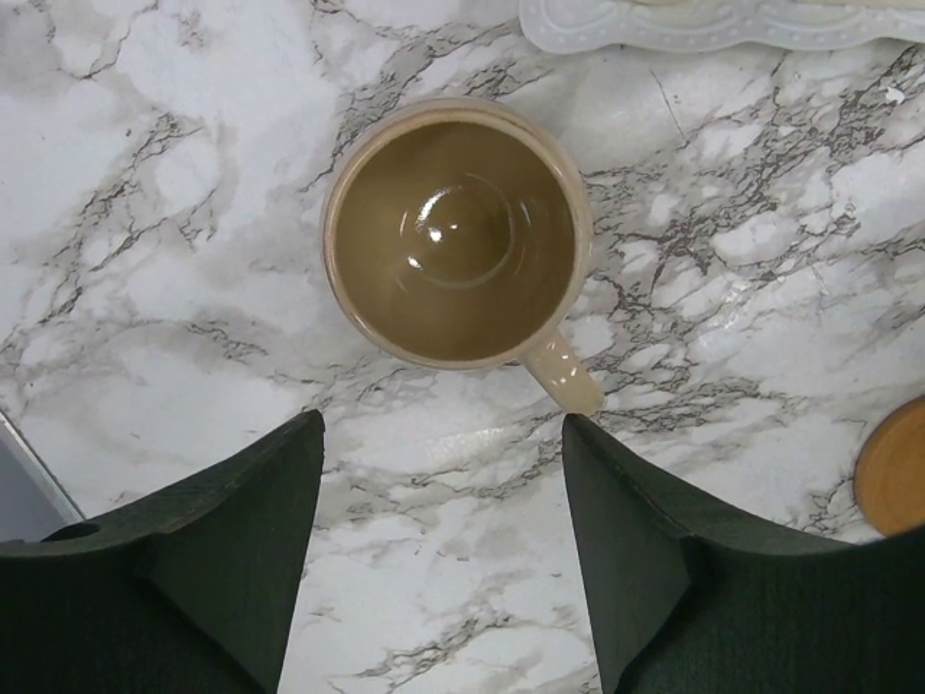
<question>Tell me if the fingertips are on the left or right side of the mid-tabletop coaster located at [891, 461] as seen in the image.</question>
<answer>Left</answer>
<question>In this gripper-camera shot, is the beige mug positioned within 27 cm of the fingertips, measured point to point?</question>
<answer>Yes</answer>
<question>Which way does the mid-tabletop coaster located at [891, 461] have to go in the picture to reach the beige mug? Up or down?</question>
<answer>Up</answer>
